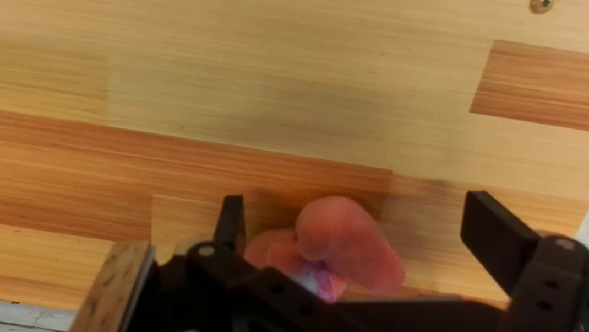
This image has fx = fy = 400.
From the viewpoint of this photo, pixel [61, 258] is 20.2 centimeters away.
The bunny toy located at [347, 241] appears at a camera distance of 16.4 centimeters.
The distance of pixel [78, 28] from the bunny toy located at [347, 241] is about 13.6 centimeters.
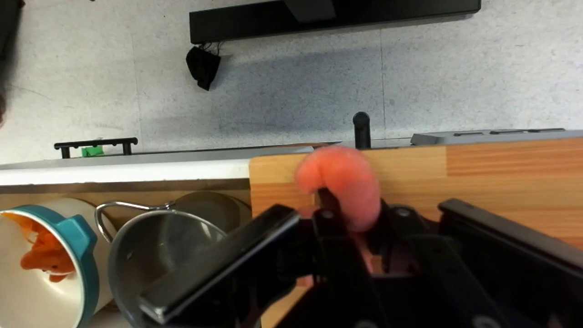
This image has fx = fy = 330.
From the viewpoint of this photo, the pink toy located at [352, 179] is 14.4 centimeters away.
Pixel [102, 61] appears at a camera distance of 95.1 centimeters.
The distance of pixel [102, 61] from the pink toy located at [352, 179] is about 103.1 centimeters.
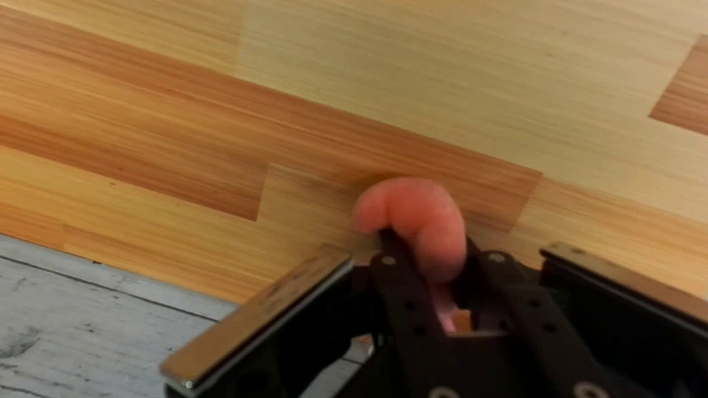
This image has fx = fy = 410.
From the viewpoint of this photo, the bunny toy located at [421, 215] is 14.7 centimeters away.
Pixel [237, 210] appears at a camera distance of 17.8 centimeters.
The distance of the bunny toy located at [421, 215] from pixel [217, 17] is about 10.2 centimeters.
